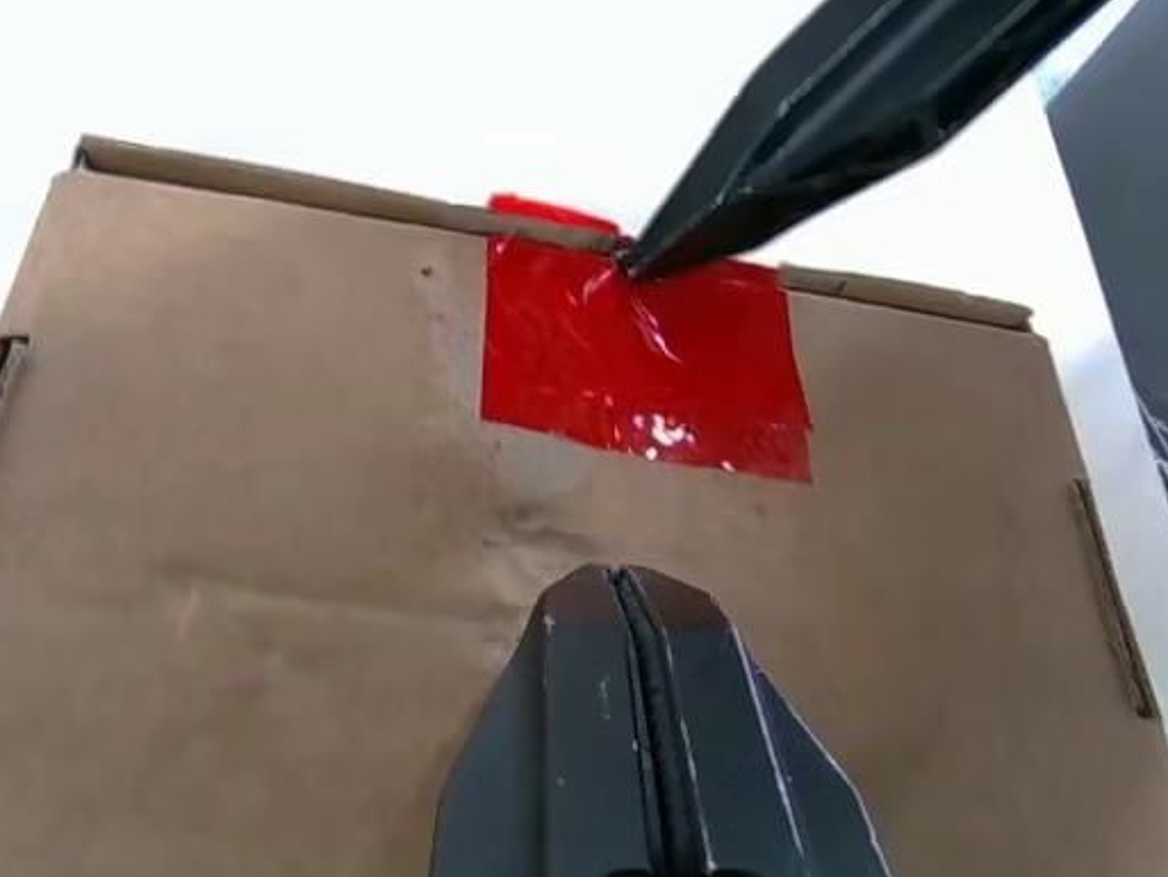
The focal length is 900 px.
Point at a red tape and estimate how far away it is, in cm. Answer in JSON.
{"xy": [675, 372], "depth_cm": 12.4}
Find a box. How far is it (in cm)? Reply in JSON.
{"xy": [228, 556], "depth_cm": 9.7}
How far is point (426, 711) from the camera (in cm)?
9.4
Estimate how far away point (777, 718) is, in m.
0.066
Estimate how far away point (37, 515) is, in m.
0.095
